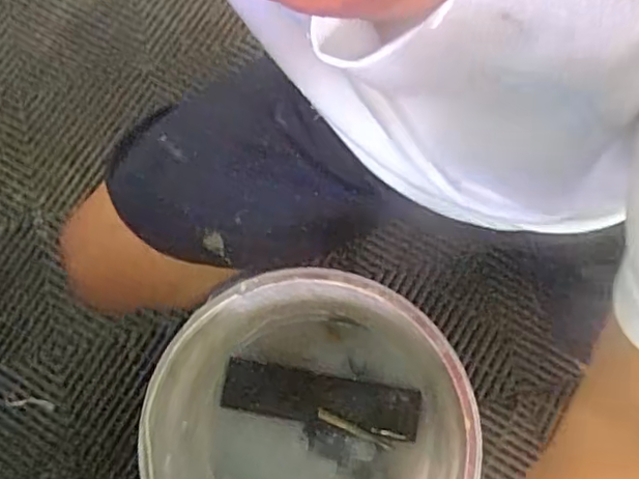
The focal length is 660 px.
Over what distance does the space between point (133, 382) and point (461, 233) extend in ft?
1.634

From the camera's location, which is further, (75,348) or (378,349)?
(75,348)

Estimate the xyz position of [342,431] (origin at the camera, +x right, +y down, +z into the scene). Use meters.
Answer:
(0.026, 0.220, 0.757)

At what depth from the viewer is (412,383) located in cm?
76.0

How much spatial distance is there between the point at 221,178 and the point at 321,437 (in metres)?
0.327

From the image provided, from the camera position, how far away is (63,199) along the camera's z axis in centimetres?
96.9

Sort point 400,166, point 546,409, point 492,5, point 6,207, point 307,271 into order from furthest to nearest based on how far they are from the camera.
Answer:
point 6,207 → point 546,409 → point 307,271 → point 400,166 → point 492,5

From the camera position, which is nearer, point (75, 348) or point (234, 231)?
point (234, 231)

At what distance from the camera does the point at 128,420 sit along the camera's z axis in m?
0.891

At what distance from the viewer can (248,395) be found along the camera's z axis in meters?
0.765

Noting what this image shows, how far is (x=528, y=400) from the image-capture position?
34.18 inches

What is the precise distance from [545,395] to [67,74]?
0.832 metres

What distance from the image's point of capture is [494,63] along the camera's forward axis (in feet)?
0.986

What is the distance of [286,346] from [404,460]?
7.34 inches

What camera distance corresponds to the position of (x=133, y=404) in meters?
0.893

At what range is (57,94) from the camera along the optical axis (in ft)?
3.277

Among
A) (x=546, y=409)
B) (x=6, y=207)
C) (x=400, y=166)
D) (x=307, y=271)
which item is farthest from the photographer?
(x=6, y=207)

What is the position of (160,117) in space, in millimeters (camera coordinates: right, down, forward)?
(-158, -120, 647)

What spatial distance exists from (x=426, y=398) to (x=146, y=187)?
0.385 meters

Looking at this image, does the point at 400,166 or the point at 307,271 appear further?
the point at 307,271

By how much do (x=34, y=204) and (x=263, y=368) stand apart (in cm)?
44.5

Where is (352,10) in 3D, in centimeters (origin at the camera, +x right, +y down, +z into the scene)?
(1.5, -10.4, 29.8)

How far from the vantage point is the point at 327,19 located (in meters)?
0.301
